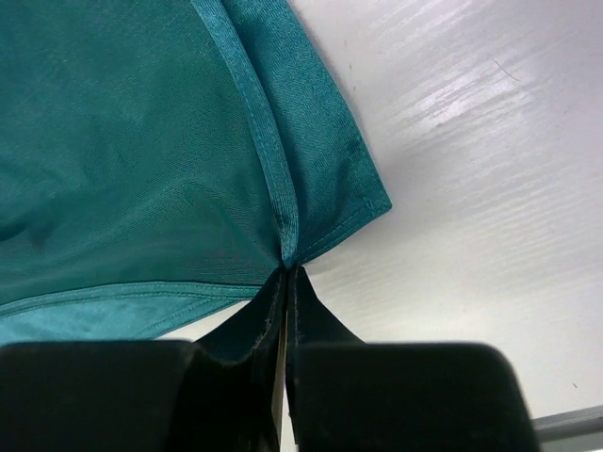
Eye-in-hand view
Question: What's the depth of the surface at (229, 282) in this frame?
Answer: Depth: 17.6 cm.

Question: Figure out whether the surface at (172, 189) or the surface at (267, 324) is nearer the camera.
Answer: It's the surface at (267, 324).

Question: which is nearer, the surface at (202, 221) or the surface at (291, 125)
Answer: The surface at (291, 125) sits closer.

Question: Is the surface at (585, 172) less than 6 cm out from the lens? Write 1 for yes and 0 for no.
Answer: 0

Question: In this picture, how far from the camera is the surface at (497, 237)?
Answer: Looks like 15.0 cm.

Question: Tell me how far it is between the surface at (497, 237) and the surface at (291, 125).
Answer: Approximately 9.4 cm.

